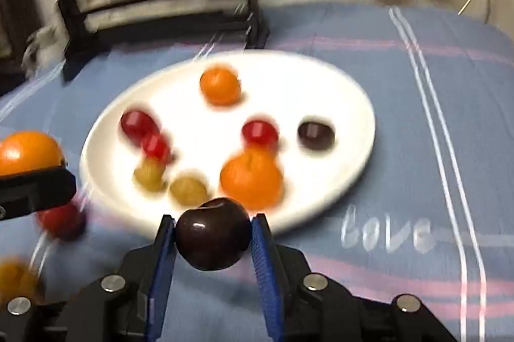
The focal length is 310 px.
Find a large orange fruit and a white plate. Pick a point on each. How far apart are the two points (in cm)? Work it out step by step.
Large orange fruit: pixel (250, 176), depth ≈ 20.0 cm
White plate: pixel (290, 88), depth ≈ 32.0 cm
Offset in the image plane ≈ 9.7 cm
Depth offset = 32.0 - 20.0 = 12.0 cm
Straight-line distance = sqrt(offset in the image plane^2 + depth offset^2) = sqrt(9.7^2 + 12.0^2) = 15.4 cm
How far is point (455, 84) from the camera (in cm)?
26.6
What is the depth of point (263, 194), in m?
0.20
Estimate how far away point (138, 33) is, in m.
0.51
